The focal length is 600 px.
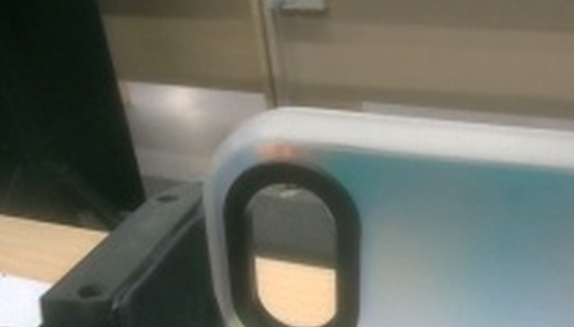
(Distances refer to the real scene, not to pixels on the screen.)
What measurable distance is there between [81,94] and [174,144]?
92.3 cm

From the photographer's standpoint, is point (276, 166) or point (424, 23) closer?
point (276, 166)

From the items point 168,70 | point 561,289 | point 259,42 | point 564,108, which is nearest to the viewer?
point 561,289

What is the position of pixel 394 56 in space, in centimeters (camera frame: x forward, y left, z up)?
(162.1, -29.6, 29.4)

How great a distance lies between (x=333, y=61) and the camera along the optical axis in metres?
1.709

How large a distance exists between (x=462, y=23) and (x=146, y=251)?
153.3 cm

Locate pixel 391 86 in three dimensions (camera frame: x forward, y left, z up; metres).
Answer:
(1.667, -0.296, 0.217)

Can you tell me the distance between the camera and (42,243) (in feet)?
1.977

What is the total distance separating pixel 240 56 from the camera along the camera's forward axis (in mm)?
1830

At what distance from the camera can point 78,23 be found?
1444 mm

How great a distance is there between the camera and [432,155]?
70 millimetres

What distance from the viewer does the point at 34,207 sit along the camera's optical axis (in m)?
1.629

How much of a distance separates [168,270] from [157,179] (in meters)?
2.138

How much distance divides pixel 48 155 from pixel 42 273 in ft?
3.693

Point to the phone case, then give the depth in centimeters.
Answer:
[473,322], 7.8 centimeters

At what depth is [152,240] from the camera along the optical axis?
3.31 inches

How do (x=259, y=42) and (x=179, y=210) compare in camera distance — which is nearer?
(x=179, y=210)

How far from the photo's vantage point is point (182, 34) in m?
1.882
